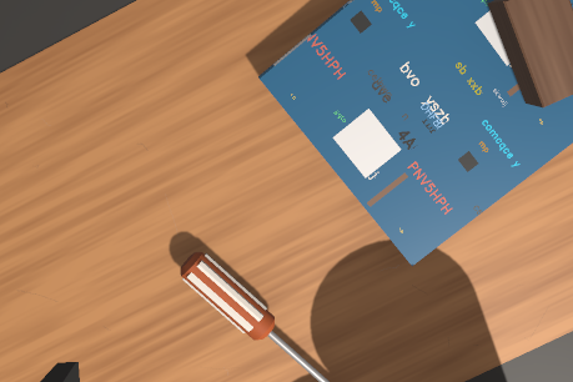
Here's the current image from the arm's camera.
> Looking through the wrist camera, do I go up or down to face the block head-on?
Up.
> What's the straight-line gap from fingertip to the book? Answer in centimeters.
Approximately 29.5 centimetres.
> Would the hand remain short of the screwdriver following a 20 centimetres forward move along its axis? (yes/no)
Yes.
> The screwdriver sideways from the fingers: how far? Answer in centimeters.
2.9 centimetres left.
> Should you shift left or right to be lined up with the block?
Right.
> What's the along-axis gap between the gripper tips and the block? Answer in centimeters.
Approximately 25.1 centimetres.
